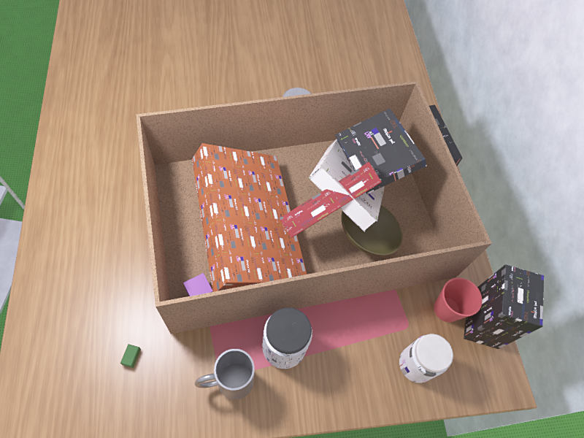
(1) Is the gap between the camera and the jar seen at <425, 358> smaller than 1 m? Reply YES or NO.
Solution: YES
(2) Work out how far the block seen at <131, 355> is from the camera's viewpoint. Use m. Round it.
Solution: 0.87
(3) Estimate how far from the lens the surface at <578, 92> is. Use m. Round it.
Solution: 0.96
